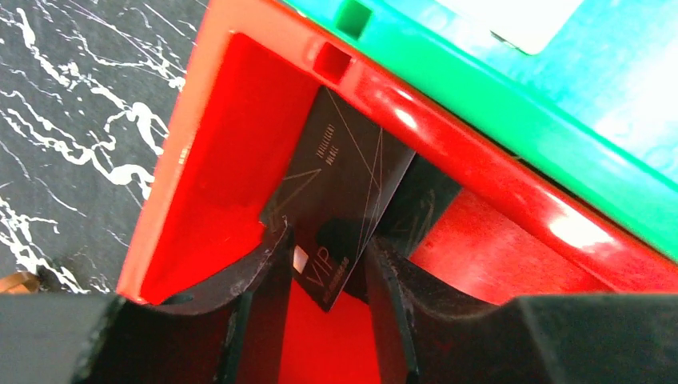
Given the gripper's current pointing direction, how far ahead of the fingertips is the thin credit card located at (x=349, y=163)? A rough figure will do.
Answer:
Roughly 2 centimetres.
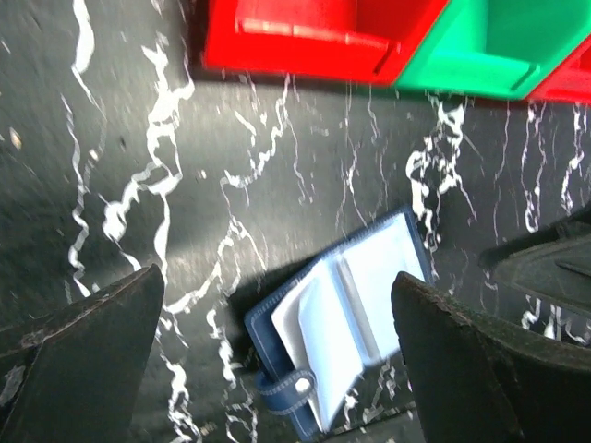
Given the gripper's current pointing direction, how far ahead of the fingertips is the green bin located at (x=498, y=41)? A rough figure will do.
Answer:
Roughly 22 centimetres.
